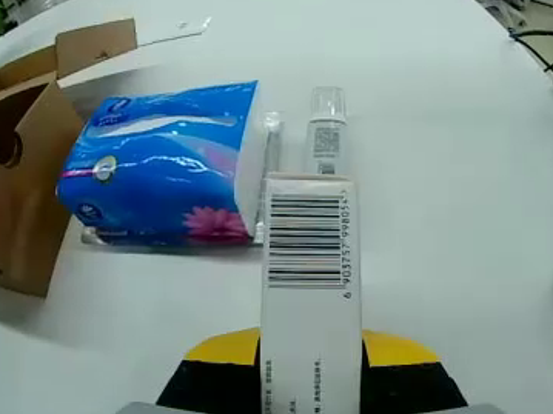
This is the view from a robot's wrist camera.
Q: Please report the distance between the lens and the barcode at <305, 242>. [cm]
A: 9.4
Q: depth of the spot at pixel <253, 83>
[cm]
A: 20.7
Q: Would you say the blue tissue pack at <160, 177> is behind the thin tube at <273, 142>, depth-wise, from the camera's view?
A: No
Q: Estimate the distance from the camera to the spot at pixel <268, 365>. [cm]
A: 8.4
